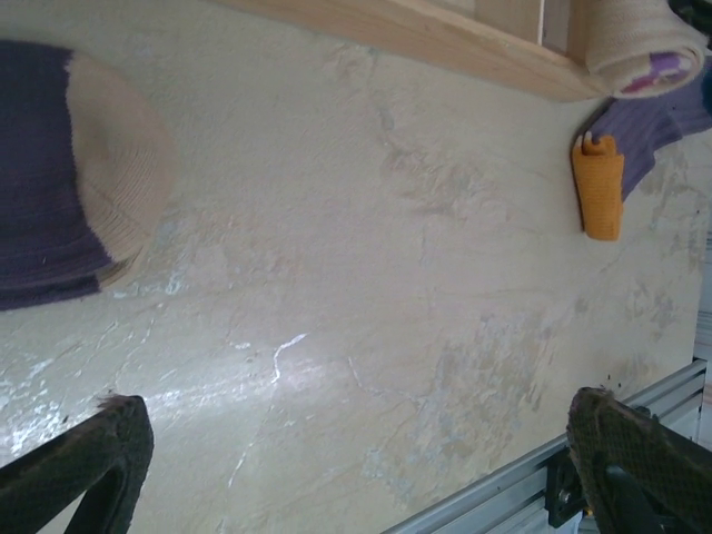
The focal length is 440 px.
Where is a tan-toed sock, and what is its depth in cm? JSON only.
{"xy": [83, 171], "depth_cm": 14.9}
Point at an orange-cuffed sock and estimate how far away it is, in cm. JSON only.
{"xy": [606, 184], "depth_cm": 34.6}
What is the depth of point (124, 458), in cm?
8.2
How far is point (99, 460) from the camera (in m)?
0.074
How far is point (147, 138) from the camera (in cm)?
15.6
